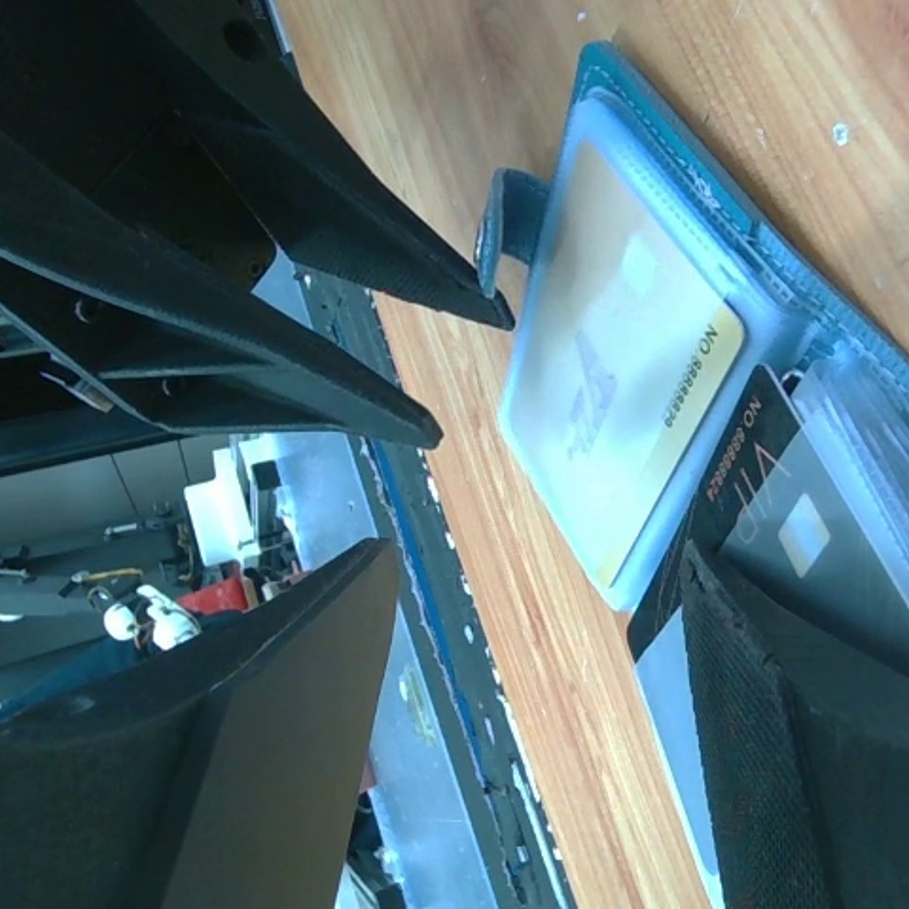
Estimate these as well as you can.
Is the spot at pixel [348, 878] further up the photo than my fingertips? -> No.
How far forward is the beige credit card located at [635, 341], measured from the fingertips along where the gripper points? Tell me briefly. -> Still 3 centimetres.
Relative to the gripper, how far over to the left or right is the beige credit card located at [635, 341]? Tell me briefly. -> My estimate is 2 centimetres to the right.
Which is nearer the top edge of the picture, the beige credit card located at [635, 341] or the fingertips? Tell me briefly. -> The beige credit card located at [635, 341] is closer to the top edge than the fingertips.
